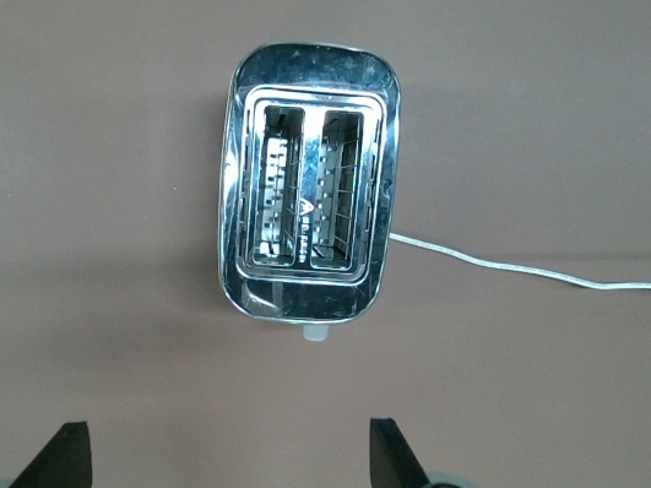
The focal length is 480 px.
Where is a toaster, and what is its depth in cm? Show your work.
Pixel: (310, 186)
Edges: (297, 322), (317, 44)
Size in the image = √((317 - 297)² + (322 - 44)²) = 279 px
Physical size ≈ 24.5 cm
Depth = focal length × physical size / size in the image = 480 × 24.5 / 279 = 42.2 cm
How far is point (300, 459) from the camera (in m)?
0.654
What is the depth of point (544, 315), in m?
0.626
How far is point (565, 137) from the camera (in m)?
0.592
